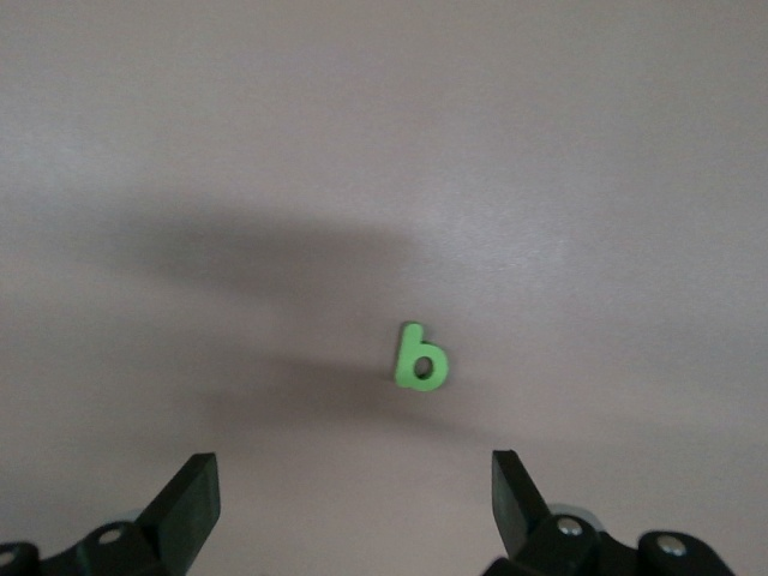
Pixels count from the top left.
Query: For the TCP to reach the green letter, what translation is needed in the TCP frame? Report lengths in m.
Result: About 0.025 meters right, 0.024 meters up and 0.065 meters forward.
